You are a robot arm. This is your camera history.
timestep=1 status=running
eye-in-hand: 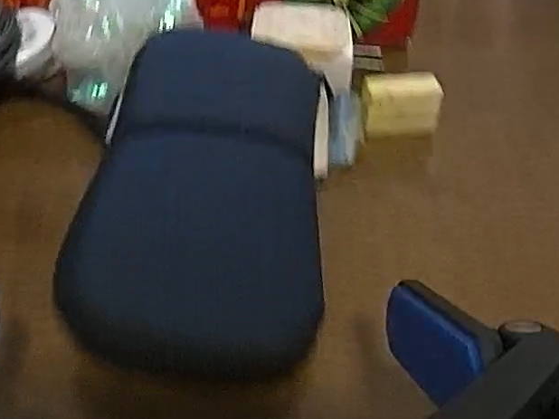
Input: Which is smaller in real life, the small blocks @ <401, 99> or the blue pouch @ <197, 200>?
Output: small blocks
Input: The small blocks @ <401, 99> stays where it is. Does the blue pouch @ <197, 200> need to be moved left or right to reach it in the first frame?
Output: right
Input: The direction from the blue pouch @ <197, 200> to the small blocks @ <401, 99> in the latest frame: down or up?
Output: up
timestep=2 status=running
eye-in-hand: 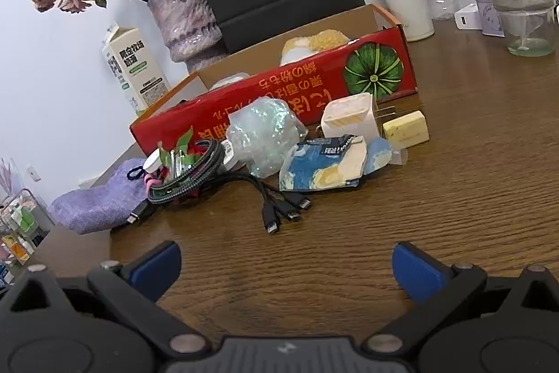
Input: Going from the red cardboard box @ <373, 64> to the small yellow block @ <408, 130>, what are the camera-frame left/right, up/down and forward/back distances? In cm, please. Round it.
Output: 1 to the right, then 7 down, then 6 back
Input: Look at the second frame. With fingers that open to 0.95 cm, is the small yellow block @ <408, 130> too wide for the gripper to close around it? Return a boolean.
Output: true
